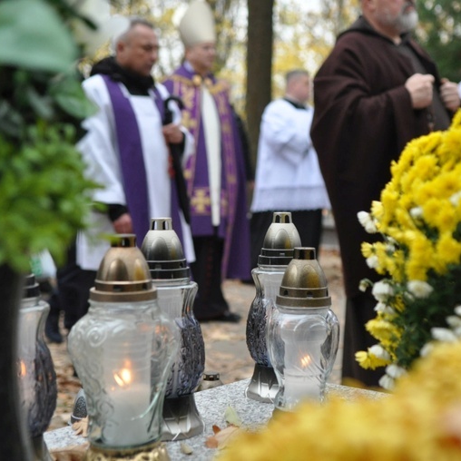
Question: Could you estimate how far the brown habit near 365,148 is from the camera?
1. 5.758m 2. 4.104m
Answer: 2

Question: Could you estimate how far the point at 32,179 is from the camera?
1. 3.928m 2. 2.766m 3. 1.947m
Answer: 3

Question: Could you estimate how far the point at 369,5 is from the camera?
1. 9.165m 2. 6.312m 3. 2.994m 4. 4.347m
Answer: 4

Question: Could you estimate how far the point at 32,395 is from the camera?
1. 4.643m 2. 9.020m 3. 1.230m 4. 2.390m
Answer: 4

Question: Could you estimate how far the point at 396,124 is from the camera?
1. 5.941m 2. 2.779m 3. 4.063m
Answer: 3

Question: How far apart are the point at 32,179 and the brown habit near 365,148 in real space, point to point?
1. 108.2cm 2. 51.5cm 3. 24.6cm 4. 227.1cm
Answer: 4

